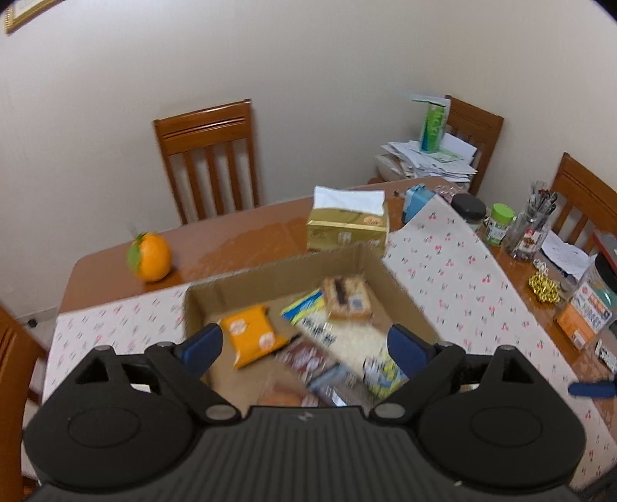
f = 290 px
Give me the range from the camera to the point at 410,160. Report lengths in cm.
Around 104.8 cm
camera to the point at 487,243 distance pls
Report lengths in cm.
Around 49.7 cm
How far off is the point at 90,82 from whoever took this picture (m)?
Around 0.702 m
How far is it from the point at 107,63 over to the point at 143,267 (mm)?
Around 932 mm
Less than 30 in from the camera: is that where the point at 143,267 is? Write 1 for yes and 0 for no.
1
